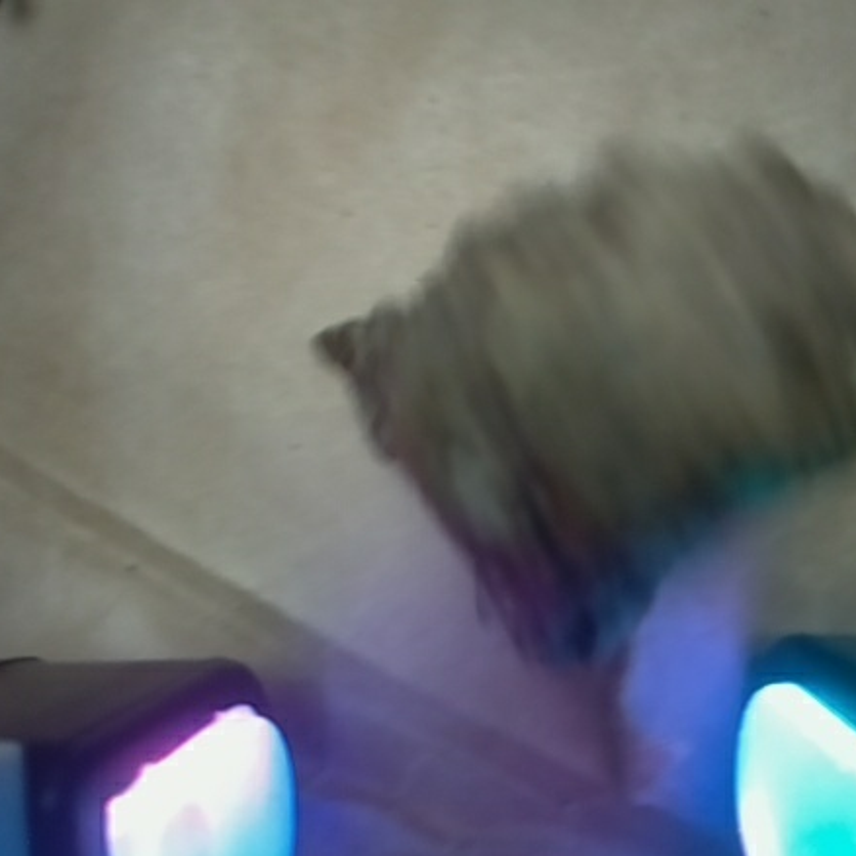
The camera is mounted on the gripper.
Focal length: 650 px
Q: For the rock at column 634, row 413, is its width over 1in?
A: yes
Q: So how far away from us is the rock at column 634, row 413 in this picture? (in inches) Digits only.
A: 2.5
